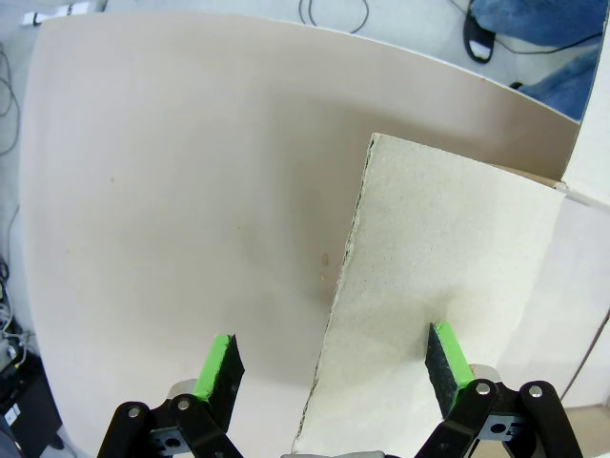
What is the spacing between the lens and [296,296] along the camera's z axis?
281mm

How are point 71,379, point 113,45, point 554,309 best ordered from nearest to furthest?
point 113,45, point 554,309, point 71,379

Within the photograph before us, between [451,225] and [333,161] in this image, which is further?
[333,161]

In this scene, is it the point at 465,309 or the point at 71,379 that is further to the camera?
the point at 71,379

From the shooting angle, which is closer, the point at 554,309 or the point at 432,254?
the point at 432,254

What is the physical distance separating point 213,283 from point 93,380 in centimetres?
22.3

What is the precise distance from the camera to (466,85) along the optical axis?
0.227 meters

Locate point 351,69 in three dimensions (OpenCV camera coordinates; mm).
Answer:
(33, -119, 229)

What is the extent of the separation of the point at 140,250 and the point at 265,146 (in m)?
0.141

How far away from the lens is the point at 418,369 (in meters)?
0.158

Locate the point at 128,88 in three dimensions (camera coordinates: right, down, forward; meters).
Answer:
(-0.143, -0.118, 0.238)

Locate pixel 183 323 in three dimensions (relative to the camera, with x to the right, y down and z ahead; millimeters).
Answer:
(-111, 82, 296)

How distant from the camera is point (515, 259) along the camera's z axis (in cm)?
14.4

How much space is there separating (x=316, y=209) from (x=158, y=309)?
0.171 m

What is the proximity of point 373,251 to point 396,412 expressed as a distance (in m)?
0.096

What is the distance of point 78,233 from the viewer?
0.277 m

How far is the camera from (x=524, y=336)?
28.3 centimetres

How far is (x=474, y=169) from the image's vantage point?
13.3 cm

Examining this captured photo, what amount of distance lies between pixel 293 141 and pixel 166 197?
11.1cm

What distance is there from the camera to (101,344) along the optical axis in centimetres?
31.3

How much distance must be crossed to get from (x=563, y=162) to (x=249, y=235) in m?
0.278

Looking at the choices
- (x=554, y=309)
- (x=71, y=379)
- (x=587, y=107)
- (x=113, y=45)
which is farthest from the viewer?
(x=71, y=379)

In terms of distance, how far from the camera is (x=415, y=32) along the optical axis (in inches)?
34.55
